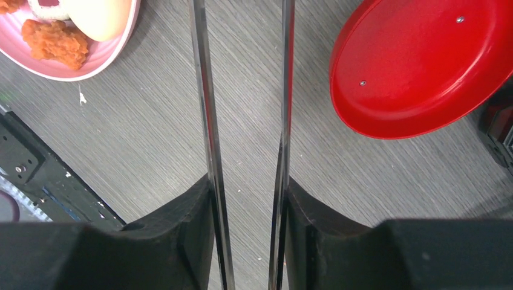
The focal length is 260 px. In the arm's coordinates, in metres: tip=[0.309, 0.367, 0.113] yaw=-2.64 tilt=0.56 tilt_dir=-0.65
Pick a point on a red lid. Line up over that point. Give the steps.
Red lid: pixel (421, 63)
Where the gripper would land: (276, 130)
Gap right in the image ~ 0.102 m
Gap up in the image ~ 0.061 m
Image right, in the arm's axes = (cos(yaw), sin(yaw)) = (cos(-2.64), sin(-2.64)) = (-0.877, -0.481)
Image up, in the arm's axes = (-sin(yaw), cos(yaw)) = (0.481, -0.877)
Move = gap right * image right + gap up * image up = 0.102 * (-0.877, -0.481) + 0.061 * (0.481, -0.877) = (-0.060, -0.103) m
Goal = tip + move = (0.309, 0.367) + (-0.060, -0.103) = (0.249, 0.264) m
Length of the move = sqrt((-0.060)**2 + (-0.103)**2) = 0.119 m
Lined up before moving (within 0.02 m)? 0.119 >= 0.02, so no
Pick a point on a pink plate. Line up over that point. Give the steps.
Pink plate: pixel (104, 51)
Where the gripper would land: (276, 130)
Gap right in the image ~ -0.159 m
Gap up in the image ~ 0.069 m
Image right, in the arm's axes = (cos(yaw), sin(yaw)) = (cos(-2.64), sin(-2.64)) = (-0.877, -0.481)
Image up, in the arm's axes = (-sin(yaw), cos(yaw)) = (0.481, -0.877)
Move = gap right * image right + gap up * image up = -0.159 * (-0.877, -0.481) + 0.069 * (0.481, -0.877) = (0.173, 0.016) m
Goal = tip + move = (0.309, 0.367) + (0.173, 0.016) = (0.482, 0.383) m
Length of the move = sqrt(0.173**2 + 0.016**2) = 0.174 m
Lined up before moving (within 0.02 m)? 0.174 >= 0.02, so no
